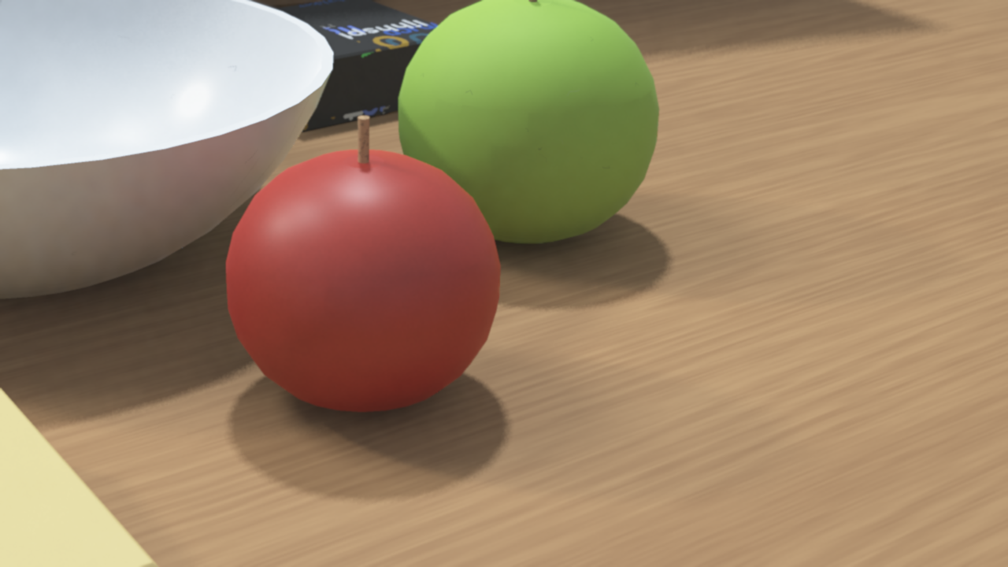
Operator: What's nearer the camera in this picture, pixel (203, 239) or pixel (260, 322)?
Robot: Pixel (260, 322).
Operator: Could you work out the distance between pixel (371, 376) and pixel (485, 194)?
Robot: 10.2 cm.
Operator: When you look at this picture and think about how far things are from the camera, which would you say is nearer, pixel (485, 194) or pixel (450, 371)?
Robot: Pixel (450, 371).
Operator: Could you tell me how far apart pixel (203, 239) and pixel (318, 342) really are?
Robot: 13.1 cm.
